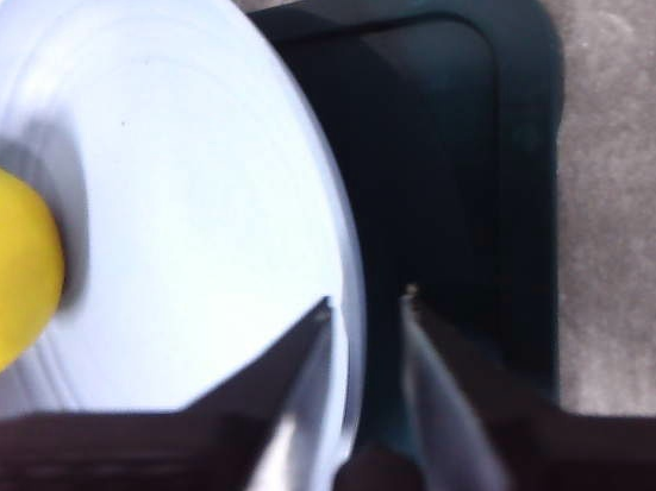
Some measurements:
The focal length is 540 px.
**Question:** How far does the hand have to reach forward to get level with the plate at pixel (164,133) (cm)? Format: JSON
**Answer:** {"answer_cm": 6.6}

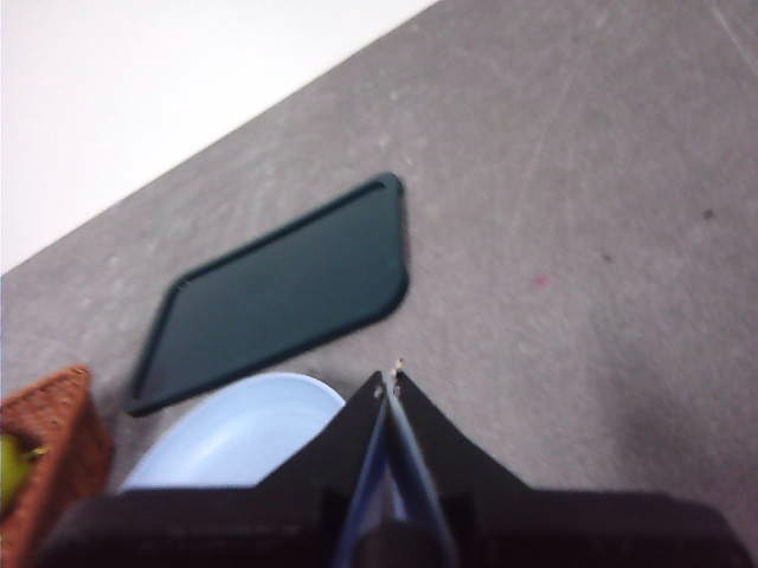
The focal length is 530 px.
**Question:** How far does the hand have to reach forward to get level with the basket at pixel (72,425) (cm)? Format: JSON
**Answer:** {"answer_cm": 20.2}

